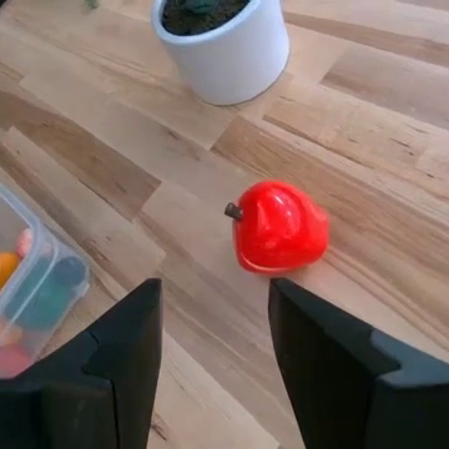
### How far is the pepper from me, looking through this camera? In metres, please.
0.235 m

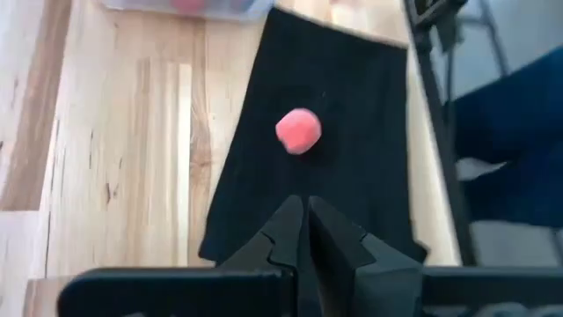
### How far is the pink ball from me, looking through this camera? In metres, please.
0.208 m

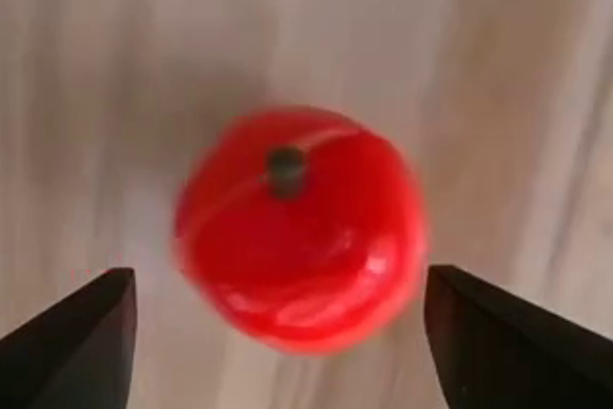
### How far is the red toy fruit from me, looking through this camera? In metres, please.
0.130 m

